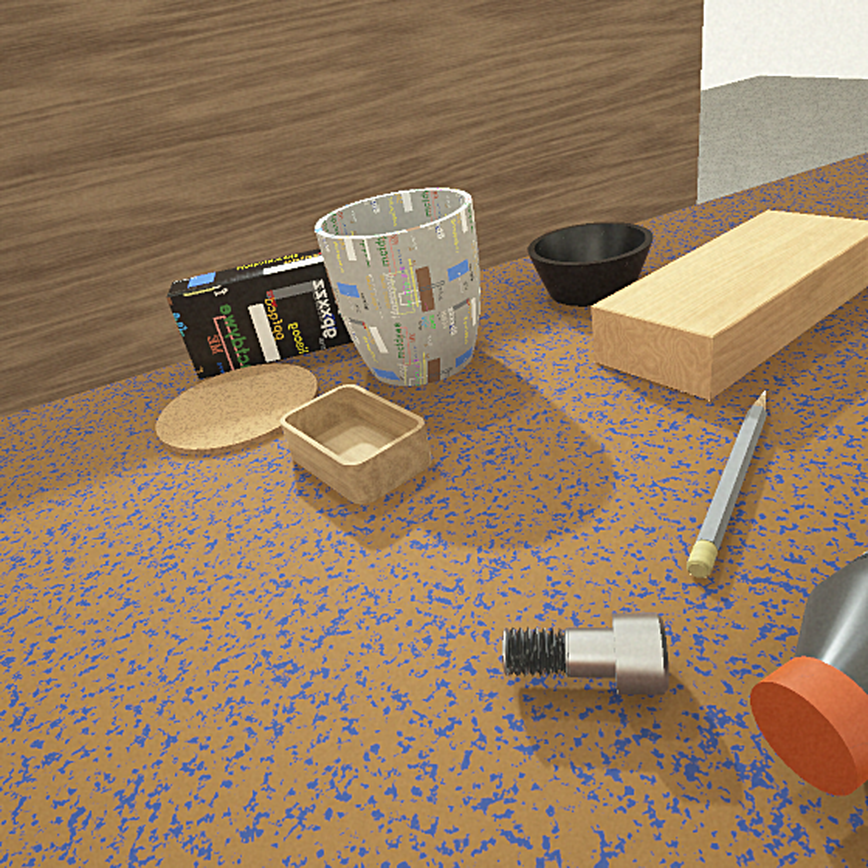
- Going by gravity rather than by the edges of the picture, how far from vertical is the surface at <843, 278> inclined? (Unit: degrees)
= 0
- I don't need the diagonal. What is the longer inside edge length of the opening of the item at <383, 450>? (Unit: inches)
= 3
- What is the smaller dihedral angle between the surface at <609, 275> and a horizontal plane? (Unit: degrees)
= 70
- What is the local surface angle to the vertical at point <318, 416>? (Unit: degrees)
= 0
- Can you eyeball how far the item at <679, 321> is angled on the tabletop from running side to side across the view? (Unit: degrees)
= 39
